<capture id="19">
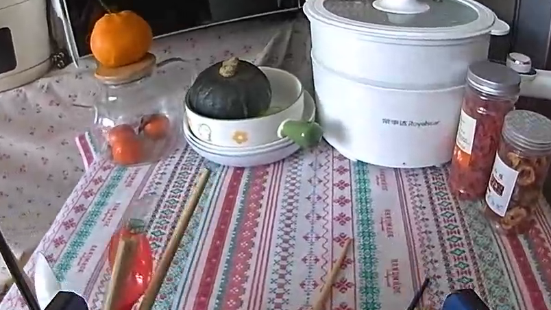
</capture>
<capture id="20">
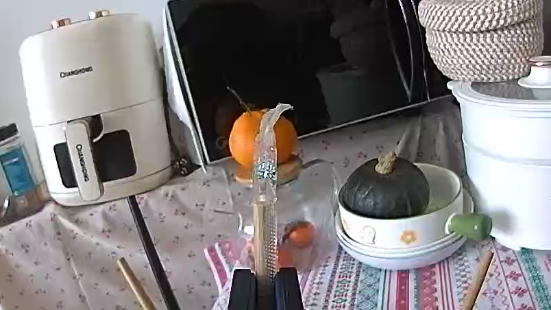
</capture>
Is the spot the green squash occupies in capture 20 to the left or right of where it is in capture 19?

right

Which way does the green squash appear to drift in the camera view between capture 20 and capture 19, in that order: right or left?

left

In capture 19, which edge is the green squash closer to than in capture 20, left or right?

left

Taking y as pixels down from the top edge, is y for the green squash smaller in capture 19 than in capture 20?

yes

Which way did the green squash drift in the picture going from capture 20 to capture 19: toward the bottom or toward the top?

toward the top

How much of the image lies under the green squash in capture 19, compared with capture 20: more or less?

more

